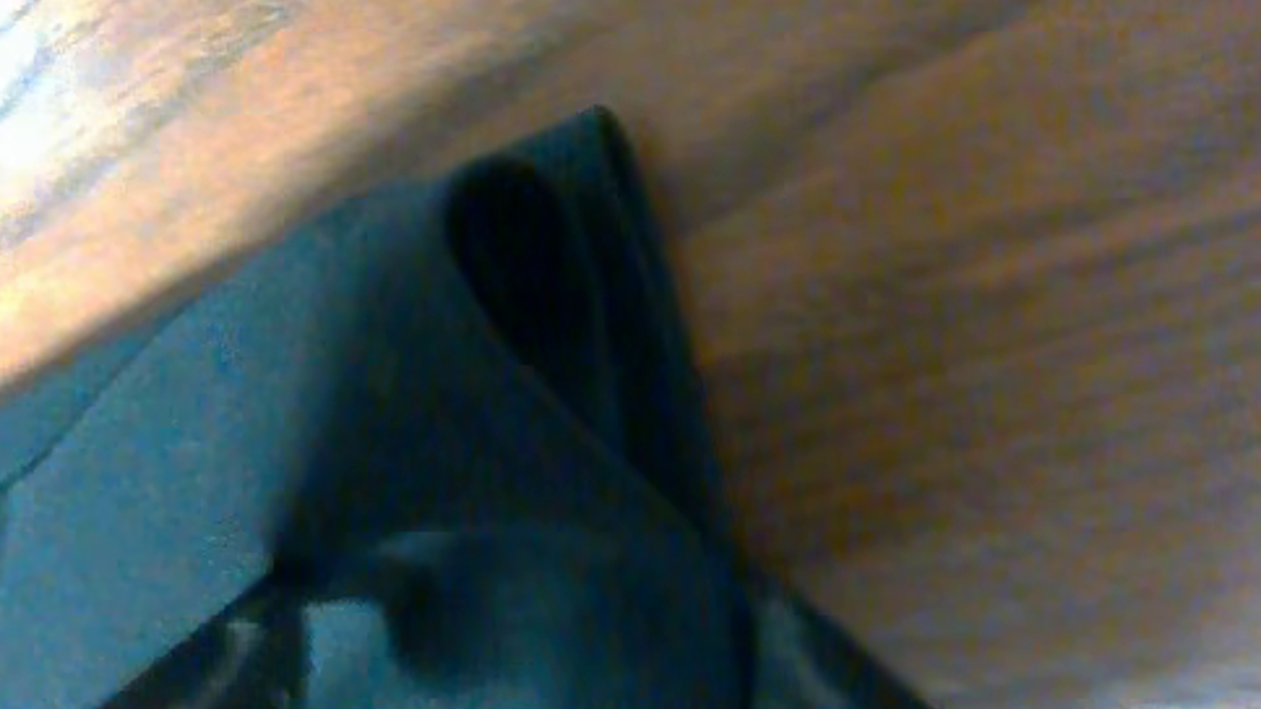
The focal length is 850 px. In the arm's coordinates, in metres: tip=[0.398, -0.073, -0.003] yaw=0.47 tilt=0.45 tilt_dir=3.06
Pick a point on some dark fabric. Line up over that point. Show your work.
Dark fabric: at (311, 564)
Going straight down, the gripper lands at: (534, 627)
Gap right in the picture ≈ -0.034 m
Gap up in the picture ≈ 0.000 m
Picture right, in the arm's axes = (cos(yaw), sin(yaw)) = (cos(0.47), sin(0.47)) = (0.892, 0.453)
Picture up, in the arm's axes = (-sin(yaw), cos(yaw)) = (-0.453, 0.892)
Move = gap right * picture right + gap up * picture up = -0.034 * (0.892, 0.453) + 0.000 * (-0.453, 0.892) = (-0.030, -0.015) m
Goal = tip + move = (0.398, -0.073) + (-0.030, -0.015) = (0.368, -0.088) m
Length of the move = sqrt((-0.030)^2 + (-0.015)^2) = 0.034 m
Lined up before moving (within 0.02 m)? 0.034 >= 0.02, so no
